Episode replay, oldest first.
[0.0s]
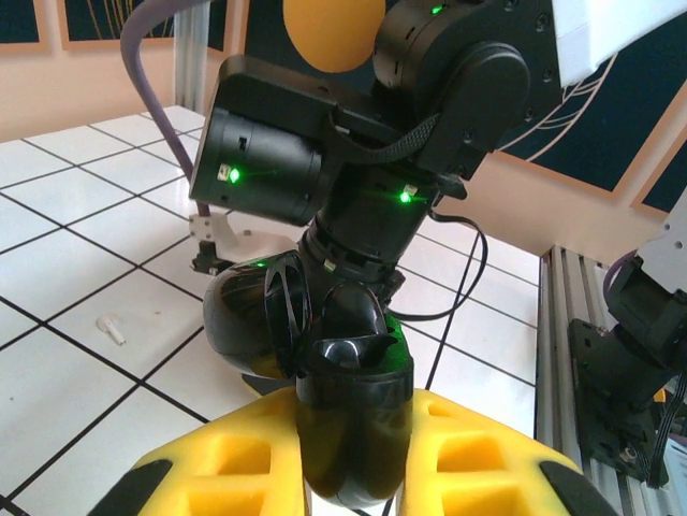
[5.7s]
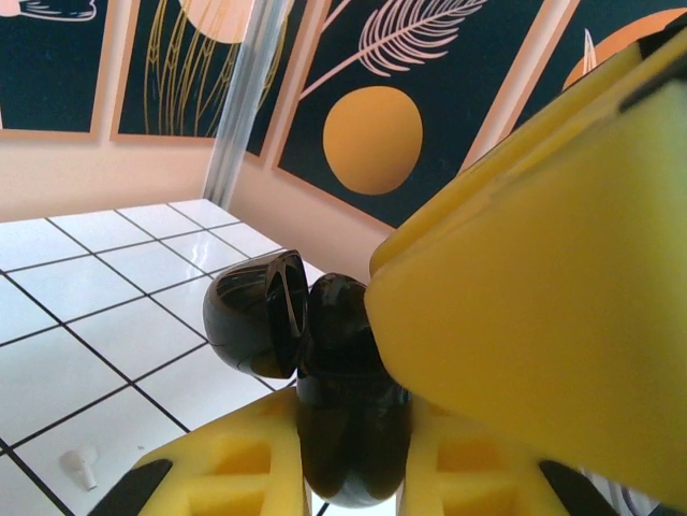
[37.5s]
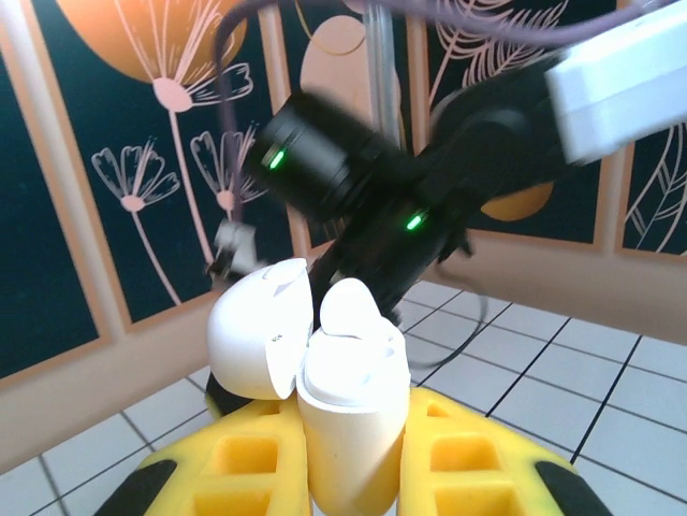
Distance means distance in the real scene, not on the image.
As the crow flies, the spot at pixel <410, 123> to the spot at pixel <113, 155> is 56.9 centimetres.
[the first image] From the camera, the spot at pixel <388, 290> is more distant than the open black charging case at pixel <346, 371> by 19.2 centimetres.
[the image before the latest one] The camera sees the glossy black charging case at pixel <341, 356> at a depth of 6.9 centimetres.
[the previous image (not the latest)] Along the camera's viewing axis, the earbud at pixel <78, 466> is 30.2 centimetres out.
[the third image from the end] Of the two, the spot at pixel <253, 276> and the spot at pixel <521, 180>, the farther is the spot at pixel <521, 180>.
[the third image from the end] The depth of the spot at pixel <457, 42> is 16.6 centimetres.
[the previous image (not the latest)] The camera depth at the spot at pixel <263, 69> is 75.4 centimetres.
